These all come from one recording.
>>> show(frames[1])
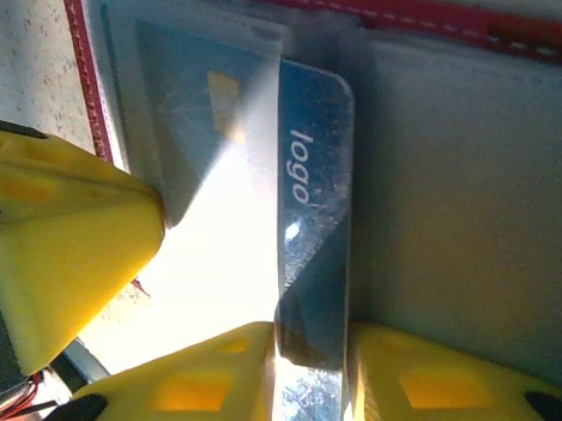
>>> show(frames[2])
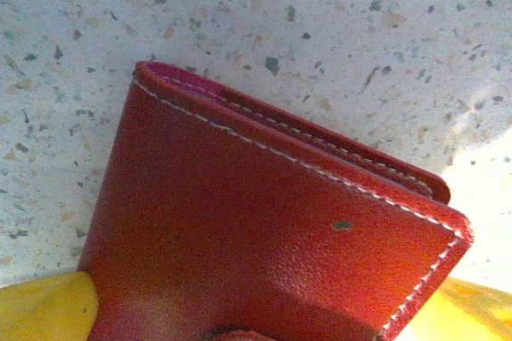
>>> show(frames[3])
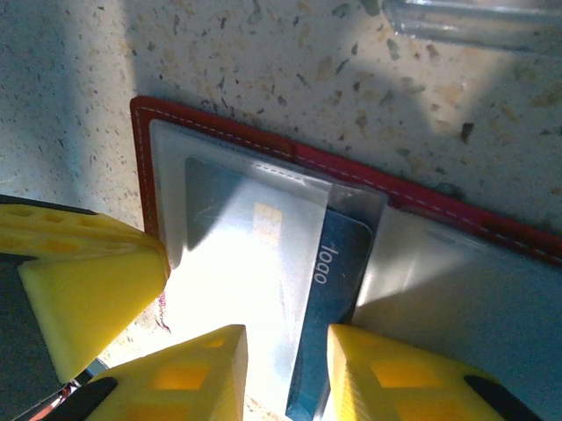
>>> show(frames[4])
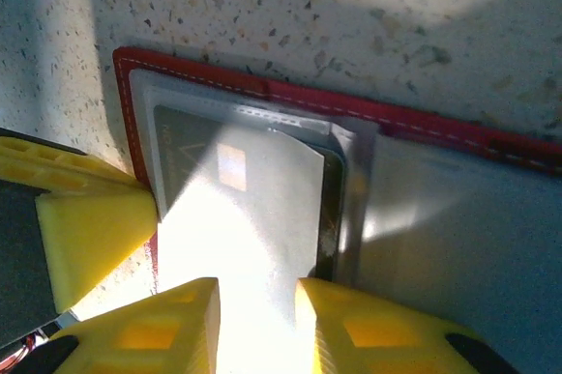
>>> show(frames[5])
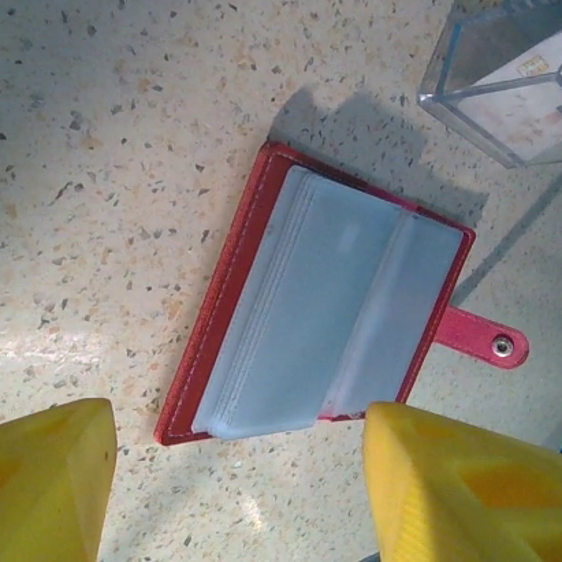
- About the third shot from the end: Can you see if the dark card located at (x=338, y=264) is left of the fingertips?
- nope
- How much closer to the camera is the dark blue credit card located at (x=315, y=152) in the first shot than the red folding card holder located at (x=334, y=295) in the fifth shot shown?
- 0.123 m
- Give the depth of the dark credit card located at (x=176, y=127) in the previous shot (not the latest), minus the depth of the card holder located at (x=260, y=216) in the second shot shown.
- 0.037 m
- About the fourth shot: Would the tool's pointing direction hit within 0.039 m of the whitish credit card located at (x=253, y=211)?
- yep
